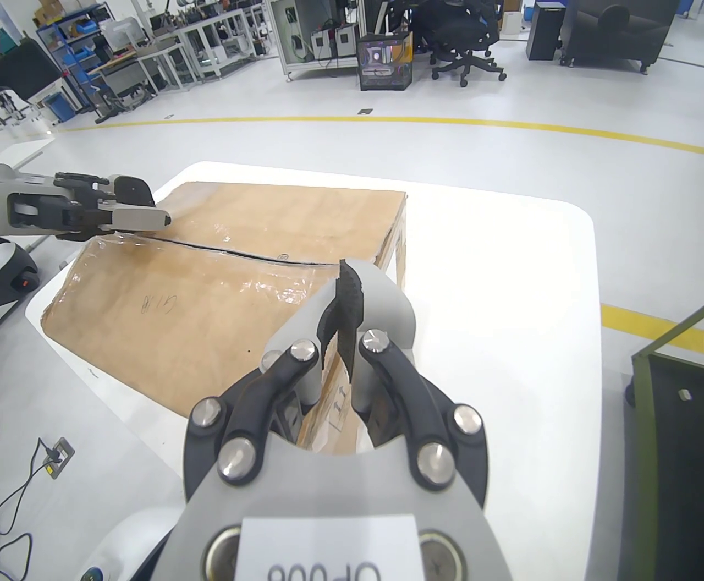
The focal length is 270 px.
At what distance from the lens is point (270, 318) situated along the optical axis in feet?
0.58

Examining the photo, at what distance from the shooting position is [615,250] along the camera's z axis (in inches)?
41.01

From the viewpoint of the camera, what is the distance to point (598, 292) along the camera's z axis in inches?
12.78

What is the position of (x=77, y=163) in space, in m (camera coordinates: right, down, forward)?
(-3.141, -1.360, 2.904)

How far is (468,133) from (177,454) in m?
2.19

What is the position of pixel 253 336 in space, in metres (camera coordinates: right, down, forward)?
(-0.059, 0.038, 0.173)

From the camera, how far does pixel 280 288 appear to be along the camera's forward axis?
18.8 centimetres

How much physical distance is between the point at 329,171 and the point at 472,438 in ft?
6.16

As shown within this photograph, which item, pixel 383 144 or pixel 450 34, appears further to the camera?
pixel 450 34

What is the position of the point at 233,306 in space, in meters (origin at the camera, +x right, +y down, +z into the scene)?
(-0.079, 0.020, 0.189)

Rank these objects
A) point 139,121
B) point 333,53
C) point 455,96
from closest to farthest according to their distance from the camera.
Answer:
point 455,96 < point 333,53 < point 139,121

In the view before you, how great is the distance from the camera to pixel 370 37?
2293 mm

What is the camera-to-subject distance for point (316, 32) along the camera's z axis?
273.1 cm

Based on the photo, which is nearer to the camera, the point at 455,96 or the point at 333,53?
the point at 455,96

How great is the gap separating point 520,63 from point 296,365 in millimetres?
3721

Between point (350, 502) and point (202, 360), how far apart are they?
155 mm

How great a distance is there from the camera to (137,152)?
2.69 m

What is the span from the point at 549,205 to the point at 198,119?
11.983ft

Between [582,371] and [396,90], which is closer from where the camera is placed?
[582,371]

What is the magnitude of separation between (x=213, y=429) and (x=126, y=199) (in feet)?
0.98

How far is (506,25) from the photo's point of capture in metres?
3.16

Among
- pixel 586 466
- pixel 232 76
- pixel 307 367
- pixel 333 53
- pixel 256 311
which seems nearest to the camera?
pixel 307 367

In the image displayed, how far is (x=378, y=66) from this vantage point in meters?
2.39
